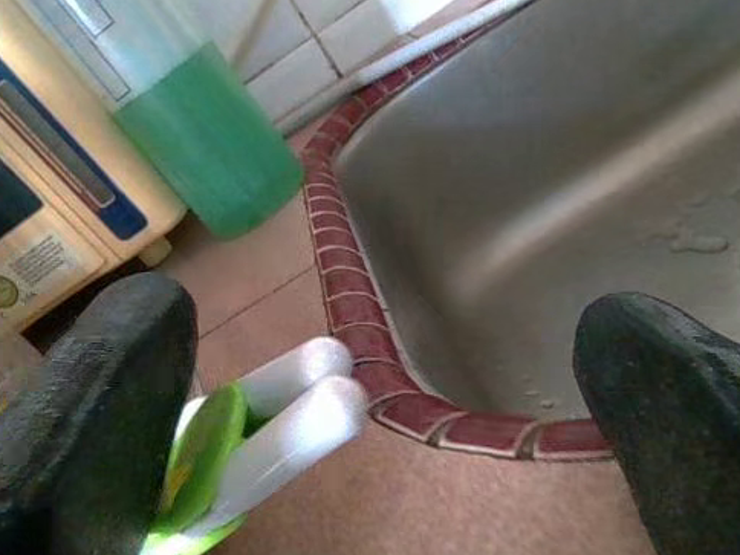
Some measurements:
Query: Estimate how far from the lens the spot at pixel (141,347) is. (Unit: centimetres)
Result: About 7.7 centimetres from the camera.
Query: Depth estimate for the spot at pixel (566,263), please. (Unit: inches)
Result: That's 15.6 inches.
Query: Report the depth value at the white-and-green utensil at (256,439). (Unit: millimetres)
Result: Roughly 91 millimetres.
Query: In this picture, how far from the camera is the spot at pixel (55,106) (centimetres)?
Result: Its depth is about 27.2 centimetres.
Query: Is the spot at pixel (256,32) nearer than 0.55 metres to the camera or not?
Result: yep
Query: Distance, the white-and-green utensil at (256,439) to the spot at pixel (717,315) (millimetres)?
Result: 297 millimetres
